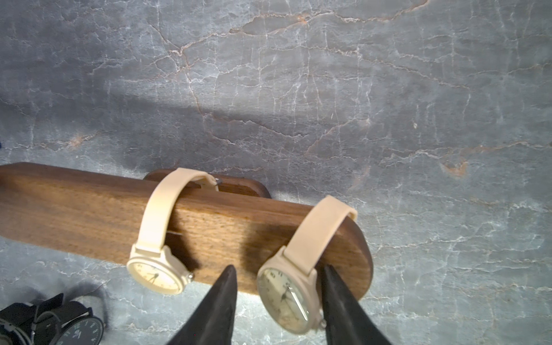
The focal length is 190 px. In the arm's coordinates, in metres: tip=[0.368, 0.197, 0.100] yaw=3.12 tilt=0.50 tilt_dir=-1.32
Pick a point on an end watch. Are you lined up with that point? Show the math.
End watch: at (286, 298)
Going straight down, the gripper lands at: (278, 278)
Offset right in the picture: about 0.005 m
Offset up in the picture: about 0.000 m
Picture right, in the arm's axes = (cos(yaw), sin(yaw)) = (cos(3.12), sin(3.12)) = (-1.000, 0.022)
Picture up, in the arm's axes = (-sin(yaw), cos(yaw)) = (-0.022, -1.000)
Move = offset right * picture right + offset up * picture up = 0.005 * (-1.000, 0.022) + 0.000 * (-0.022, -1.000) = (-0.005, 0.000) m
New position = tip + move = (0.368, 0.197) + (-0.005, 0.000) = (0.363, 0.197) m
Length of the move = sqrt((-0.005)^2 + 0.000^2) = 0.005 m
Lined up (within 0.02 m)? 0.005 < 0.02, so yes
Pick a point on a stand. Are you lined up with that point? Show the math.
Stand: at (89, 209)
Going straight down, the gripper lands at: (278, 278)
Offset right in the picture: about -0.110 m
Offset up in the picture: about 0.028 m
Picture right, in the arm's axes = (cos(yaw), sin(yaw)) = (cos(3.12), sin(3.12)) = (-1.000, 0.022)
Picture up, in the arm's axes = (-sin(yaw), cos(yaw)) = (-0.022, -1.000)
Move = offset right * picture right + offset up * picture up = -0.110 * (-1.000, 0.022) + 0.028 * (-0.022, -1.000) = (0.109, -0.030) m
New position = tip + move = (0.368, 0.197) + (0.109, -0.030) = (0.477, 0.167) m
Length of the move = sqrt(0.109^2 + (-0.030)^2) = 0.113 m
Lined up (within 0.02 m)? 0.113 >= 0.02, so no
